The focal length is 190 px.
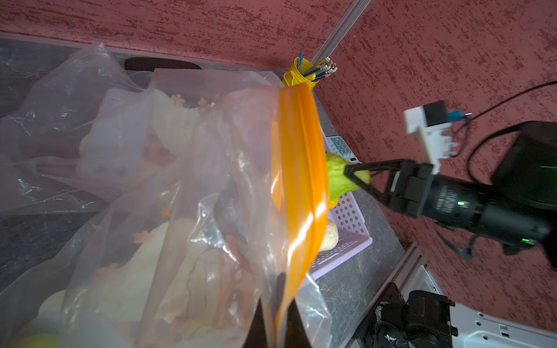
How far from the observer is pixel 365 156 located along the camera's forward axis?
2.449ft

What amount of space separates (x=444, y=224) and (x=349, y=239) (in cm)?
25.9

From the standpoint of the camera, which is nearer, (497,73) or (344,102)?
(497,73)

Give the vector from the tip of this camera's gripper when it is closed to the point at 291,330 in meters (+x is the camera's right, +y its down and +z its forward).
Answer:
(0.005, -0.003, -0.032)

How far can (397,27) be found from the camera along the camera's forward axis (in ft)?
1.954

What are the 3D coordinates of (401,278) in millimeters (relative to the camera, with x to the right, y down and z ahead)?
(366, 290, 572)

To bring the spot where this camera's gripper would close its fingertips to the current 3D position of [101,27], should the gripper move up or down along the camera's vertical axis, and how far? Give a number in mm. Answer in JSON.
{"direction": "up", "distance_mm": 331}

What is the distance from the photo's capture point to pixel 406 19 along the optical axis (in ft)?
1.890

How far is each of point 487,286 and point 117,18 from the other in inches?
44.04

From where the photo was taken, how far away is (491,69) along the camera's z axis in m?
0.474

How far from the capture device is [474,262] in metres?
0.569

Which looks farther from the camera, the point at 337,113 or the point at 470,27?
the point at 337,113

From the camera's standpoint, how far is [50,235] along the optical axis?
0.259m

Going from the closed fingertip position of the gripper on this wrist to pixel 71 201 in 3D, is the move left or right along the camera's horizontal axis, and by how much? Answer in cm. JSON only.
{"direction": "left", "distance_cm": 29.6}

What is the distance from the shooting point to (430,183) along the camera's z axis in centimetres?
23.1

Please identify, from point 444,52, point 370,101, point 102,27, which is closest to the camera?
point 102,27

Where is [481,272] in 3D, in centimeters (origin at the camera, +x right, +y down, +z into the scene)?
(58.9, 26.9, 56.2)

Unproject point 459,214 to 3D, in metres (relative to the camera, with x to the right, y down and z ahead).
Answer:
(0.212, 0.045, 0.226)

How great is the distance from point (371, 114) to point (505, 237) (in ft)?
1.857

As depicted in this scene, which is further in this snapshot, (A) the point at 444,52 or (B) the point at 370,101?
(B) the point at 370,101

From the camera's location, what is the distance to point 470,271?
0.578 meters

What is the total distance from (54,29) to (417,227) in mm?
1042

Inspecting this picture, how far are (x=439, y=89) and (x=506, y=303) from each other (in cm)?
58.2

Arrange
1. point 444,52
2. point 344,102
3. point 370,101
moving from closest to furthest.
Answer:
point 444,52 → point 370,101 → point 344,102

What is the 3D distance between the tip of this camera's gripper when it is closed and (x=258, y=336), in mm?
35

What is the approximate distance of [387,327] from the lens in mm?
418

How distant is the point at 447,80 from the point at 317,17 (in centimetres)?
41.8
